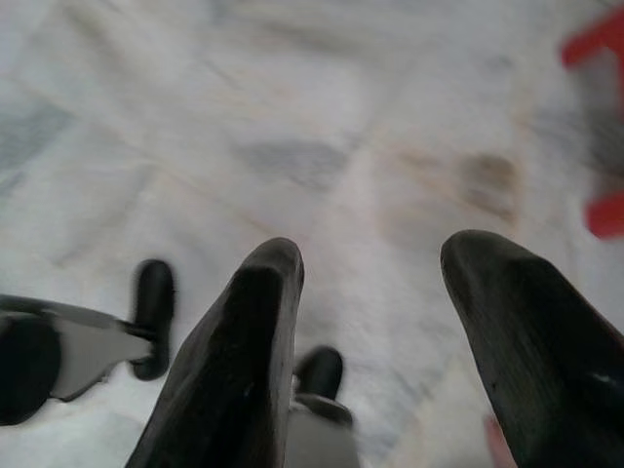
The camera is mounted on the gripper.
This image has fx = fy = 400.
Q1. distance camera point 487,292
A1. Maybe 2.9 in.

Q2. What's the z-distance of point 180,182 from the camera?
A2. Close to 26.8 in.

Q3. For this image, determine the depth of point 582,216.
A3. Point 582,216 sits about 24.9 in away.

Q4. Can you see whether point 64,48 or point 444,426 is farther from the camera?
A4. Point 64,48 is the farther one.

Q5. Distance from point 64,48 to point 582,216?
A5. About 39.4 in, straight-line.

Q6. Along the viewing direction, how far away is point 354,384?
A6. It's 24.7 in away.

